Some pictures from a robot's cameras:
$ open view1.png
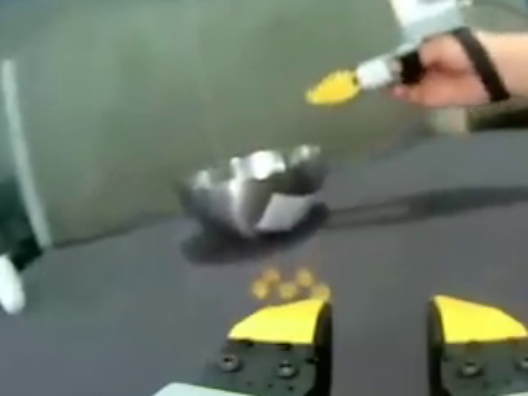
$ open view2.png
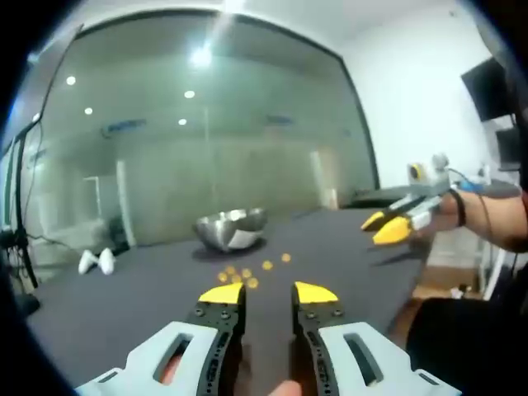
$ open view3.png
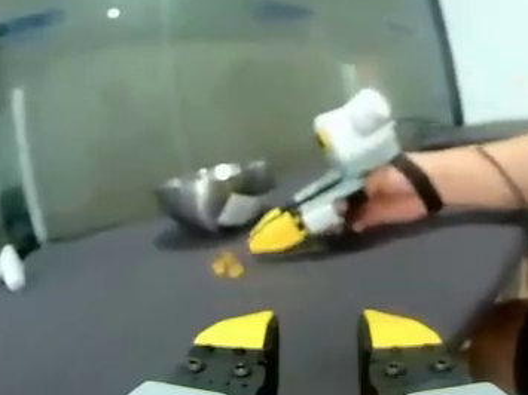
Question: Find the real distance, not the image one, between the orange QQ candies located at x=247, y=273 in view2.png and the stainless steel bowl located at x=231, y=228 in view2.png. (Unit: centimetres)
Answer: Approx. 10.5 cm.

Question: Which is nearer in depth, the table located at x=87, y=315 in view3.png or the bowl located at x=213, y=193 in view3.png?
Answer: The table.

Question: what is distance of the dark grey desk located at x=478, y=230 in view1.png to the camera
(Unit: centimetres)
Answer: Approx. 32.2 cm.

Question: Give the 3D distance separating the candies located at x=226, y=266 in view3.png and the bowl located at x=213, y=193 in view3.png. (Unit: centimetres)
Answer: Approx. 10.4 cm.

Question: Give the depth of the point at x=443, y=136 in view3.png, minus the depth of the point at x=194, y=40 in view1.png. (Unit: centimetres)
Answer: 41.2 cm.

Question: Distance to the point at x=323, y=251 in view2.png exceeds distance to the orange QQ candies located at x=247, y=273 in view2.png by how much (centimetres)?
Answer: Approx. 4.7 cm.

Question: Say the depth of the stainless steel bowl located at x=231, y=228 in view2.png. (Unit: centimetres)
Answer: Approx. 35.3 cm.

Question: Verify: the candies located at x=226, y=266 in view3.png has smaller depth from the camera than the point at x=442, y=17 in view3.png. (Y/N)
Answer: Y.

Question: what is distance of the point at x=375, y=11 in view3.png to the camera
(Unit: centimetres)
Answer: Approx. 107.4 cm.

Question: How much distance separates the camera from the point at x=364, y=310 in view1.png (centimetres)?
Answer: Approx. 27.0 cm.

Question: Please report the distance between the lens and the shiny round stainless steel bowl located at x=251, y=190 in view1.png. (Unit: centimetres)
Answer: Approx. 40.7 cm.

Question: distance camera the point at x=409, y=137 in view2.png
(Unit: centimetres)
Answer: Approx. 104.4 cm.

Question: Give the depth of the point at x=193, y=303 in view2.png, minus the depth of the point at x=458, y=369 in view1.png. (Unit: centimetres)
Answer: 12.6 cm.

